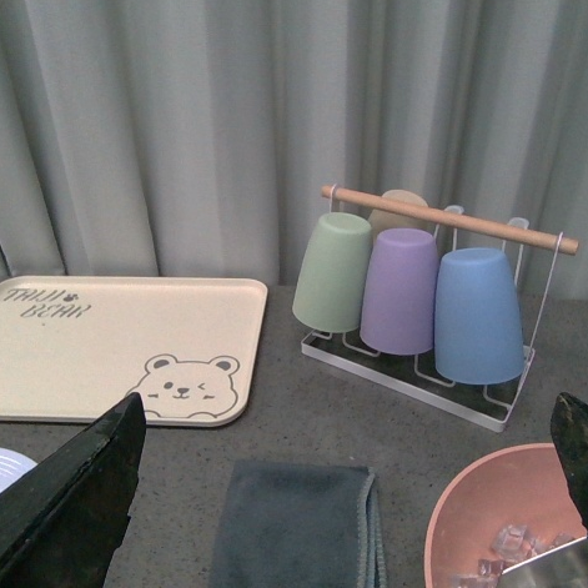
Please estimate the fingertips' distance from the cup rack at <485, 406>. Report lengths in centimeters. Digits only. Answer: 43.4
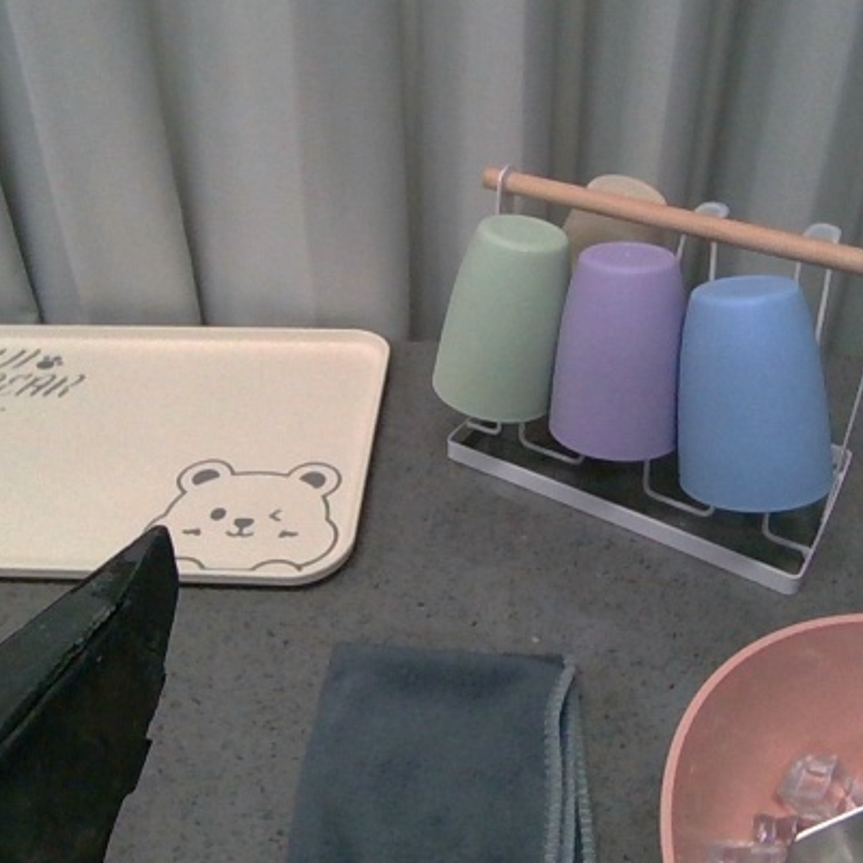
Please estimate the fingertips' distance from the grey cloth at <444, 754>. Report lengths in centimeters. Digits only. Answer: 31.5
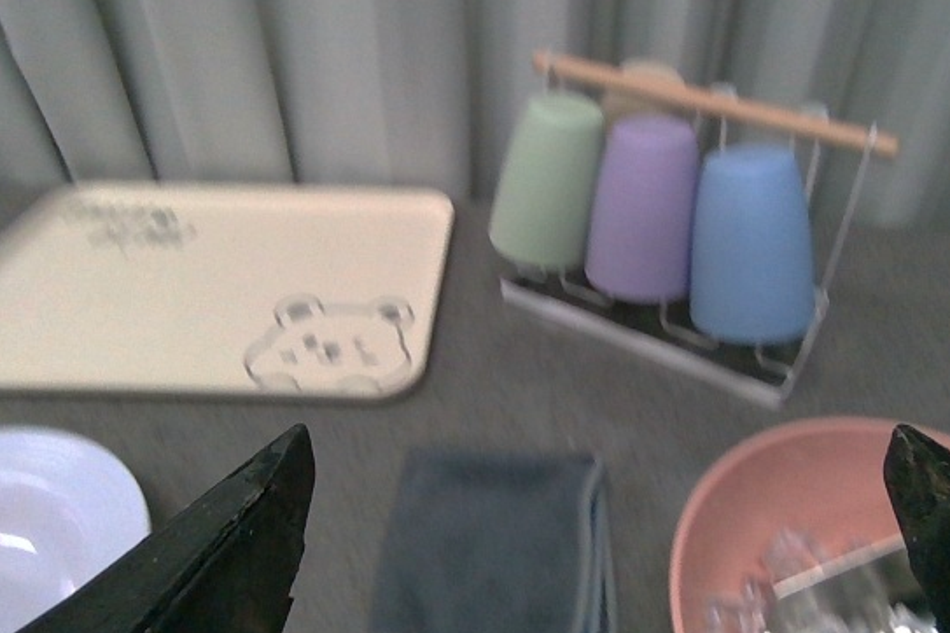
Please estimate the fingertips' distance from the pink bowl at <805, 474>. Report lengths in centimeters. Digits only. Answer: 27.6
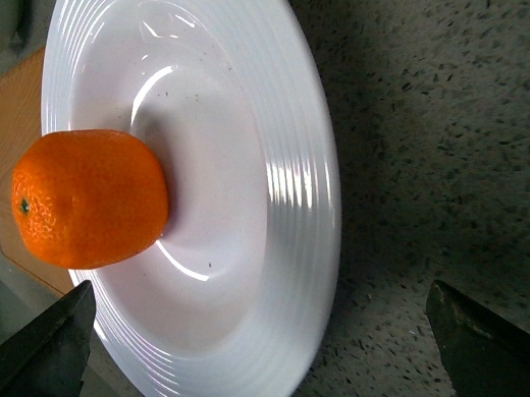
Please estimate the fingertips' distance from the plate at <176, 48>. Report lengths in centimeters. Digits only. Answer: 12.0
